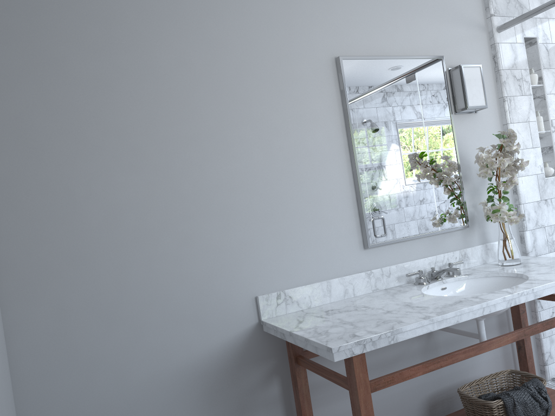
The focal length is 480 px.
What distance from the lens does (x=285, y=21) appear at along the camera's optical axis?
7.66 ft

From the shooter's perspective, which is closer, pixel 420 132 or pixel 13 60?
pixel 13 60

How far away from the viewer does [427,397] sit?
253 cm

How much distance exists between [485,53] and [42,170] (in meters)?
2.50

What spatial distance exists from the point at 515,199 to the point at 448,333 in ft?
3.04

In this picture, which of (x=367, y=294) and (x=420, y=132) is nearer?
(x=367, y=294)

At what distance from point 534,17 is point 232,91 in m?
5.66

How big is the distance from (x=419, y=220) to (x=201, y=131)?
48.9 inches

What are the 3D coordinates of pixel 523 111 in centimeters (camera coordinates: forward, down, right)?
(580, -116, 297)

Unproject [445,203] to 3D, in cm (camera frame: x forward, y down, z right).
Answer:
(264, -2, 92)

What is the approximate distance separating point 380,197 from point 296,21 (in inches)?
38.3

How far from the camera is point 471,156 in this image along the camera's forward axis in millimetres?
2773

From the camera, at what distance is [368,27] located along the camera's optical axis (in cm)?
253

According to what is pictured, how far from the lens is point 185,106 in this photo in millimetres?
2102

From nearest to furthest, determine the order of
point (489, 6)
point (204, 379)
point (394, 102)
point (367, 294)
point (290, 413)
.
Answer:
point (204, 379) → point (290, 413) → point (367, 294) → point (394, 102) → point (489, 6)

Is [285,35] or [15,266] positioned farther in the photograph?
[285,35]

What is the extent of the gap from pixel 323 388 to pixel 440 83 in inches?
68.5

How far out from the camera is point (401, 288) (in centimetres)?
239

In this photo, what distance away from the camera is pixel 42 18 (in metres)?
1.89

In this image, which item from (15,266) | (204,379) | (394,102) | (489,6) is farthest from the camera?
(489,6)

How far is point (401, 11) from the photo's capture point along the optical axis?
2633 millimetres

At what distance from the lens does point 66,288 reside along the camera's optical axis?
6.12 ft

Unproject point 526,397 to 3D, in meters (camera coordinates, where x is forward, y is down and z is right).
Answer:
(2.16, 0.85, 1.12)
